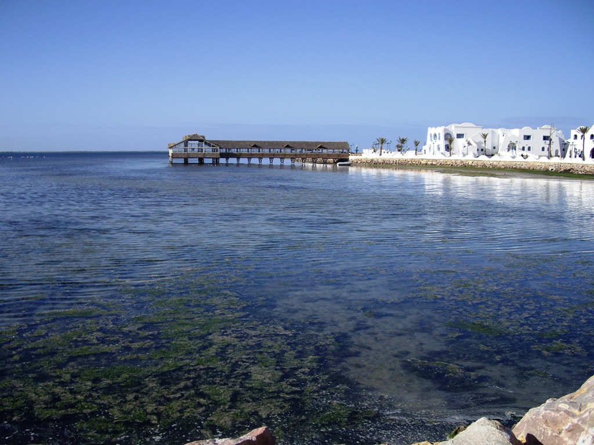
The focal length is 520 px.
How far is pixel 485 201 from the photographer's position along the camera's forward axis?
3119cm

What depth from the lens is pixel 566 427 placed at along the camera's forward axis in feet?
14.0

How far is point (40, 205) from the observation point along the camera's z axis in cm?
2766

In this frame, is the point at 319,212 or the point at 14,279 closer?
the point at 14,279

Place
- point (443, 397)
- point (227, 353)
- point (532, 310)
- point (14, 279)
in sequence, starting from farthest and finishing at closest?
1. point (14, 279)
2. point (532, 310)
3. point (227, 353)
4. point (443, 397)

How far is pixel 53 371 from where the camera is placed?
23.4 ft

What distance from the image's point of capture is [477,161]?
78.6m

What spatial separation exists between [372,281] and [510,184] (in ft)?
130

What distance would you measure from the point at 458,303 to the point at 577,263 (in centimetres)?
534

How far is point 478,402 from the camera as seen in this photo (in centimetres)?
635

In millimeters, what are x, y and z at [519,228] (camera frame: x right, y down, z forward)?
(8493, 233, 19844)

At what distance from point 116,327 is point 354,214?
660 inches

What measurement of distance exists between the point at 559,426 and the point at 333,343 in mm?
4122

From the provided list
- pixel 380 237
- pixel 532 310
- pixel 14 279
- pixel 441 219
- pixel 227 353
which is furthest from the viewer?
pixel 441 219

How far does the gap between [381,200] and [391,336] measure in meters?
23.7

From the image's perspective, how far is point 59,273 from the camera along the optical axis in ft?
39.9

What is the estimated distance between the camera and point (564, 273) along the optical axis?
41.2 ft

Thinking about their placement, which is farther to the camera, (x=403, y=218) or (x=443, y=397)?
(x=403, y=218)

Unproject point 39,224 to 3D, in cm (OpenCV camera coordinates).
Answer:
(-1001, 8, 2022)

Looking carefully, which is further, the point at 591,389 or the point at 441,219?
the point at 441,219

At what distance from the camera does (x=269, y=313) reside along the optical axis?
951 cm

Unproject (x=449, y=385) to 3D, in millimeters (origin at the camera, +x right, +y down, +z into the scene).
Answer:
(1991, 2128, 6797)

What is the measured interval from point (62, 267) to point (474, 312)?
31.3 feet
